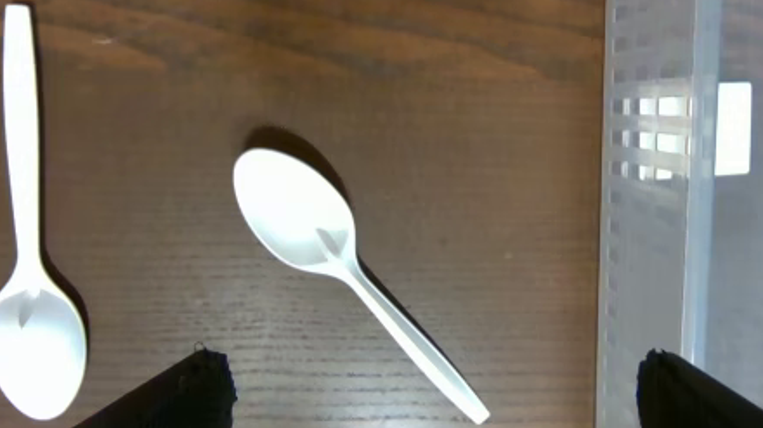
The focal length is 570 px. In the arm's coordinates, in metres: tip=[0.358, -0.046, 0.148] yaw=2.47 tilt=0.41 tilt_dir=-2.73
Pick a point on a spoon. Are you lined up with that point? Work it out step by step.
Spoon: pixel (295, 208)
Going straight down, the gripper lands at: (355, 227)
Error right in the image ≈ -0.025 m
Error up in the image ≈ 0.009 m
Image right, in the arm's axes = (cos(yaw), sin(yaw)) = (cos(2.47), sin(2.47)) = (-0.783, 0.622)
Image up, in the arm's axes = (-sin(yaw), cos(yaw)) = (-0.622, -0.783)
Move = error right · image right + error up · image up = -0.025 · (-0.783, 0.622) + 0.009 · (-0.622, -0.783) = (0.014, -0.023) m
Goal = tip + move = (0.358, -0.046) + (0.014, -0.023) = (0.372, -0.069) m
Distance to move = √(0.014² + (-0.023)²) = 0.027 m
Lined up (within 0.02 m)? 0.027 ≥ 0.02, so no
